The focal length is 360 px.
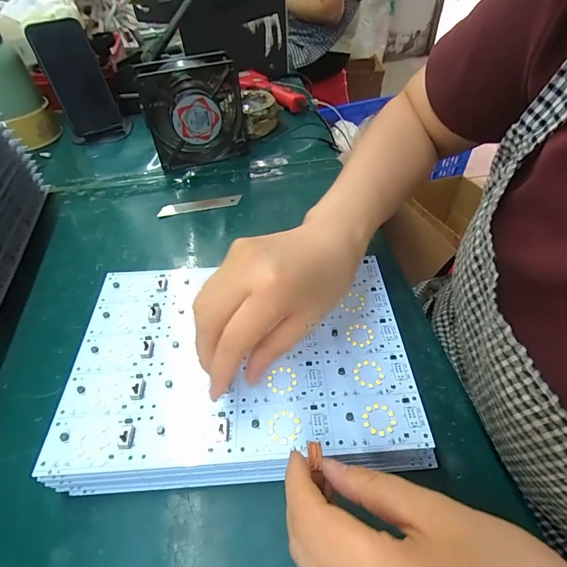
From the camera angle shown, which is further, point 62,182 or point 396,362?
point 62,182

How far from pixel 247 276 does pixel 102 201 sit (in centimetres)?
33.5

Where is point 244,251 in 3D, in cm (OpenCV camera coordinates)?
(-2.3, -1.9, 21.7)

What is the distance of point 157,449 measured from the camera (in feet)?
0.730

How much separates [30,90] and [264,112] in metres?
0.325

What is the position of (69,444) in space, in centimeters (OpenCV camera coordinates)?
(-13.4, 10.0, 22.7)

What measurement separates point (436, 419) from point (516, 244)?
0.138 meters

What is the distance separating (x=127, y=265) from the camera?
377mm

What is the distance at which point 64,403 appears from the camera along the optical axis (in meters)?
0.245

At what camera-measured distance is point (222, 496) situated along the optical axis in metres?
0.230

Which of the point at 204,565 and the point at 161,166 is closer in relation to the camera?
the point at 204,565

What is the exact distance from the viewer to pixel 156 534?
0.218m

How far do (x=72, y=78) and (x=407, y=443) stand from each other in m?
0.650

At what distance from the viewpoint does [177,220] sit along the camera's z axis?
423 mm

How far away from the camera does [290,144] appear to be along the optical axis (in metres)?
0.519

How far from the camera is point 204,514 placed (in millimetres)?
224

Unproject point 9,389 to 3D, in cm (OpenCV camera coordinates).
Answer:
(-21.6, 8.4, 28.7)

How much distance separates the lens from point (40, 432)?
266mm

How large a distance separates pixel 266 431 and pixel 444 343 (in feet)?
0.608

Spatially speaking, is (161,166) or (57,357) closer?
(57,357)

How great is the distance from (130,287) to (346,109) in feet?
4.367

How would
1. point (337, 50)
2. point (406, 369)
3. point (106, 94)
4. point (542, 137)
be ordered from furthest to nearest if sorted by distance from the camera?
1. point (337, 50)
2. point (106, 94)
3. point (406, 369)
4. point (542, 137)

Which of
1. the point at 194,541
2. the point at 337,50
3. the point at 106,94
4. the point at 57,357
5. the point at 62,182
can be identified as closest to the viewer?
the point at 194,541
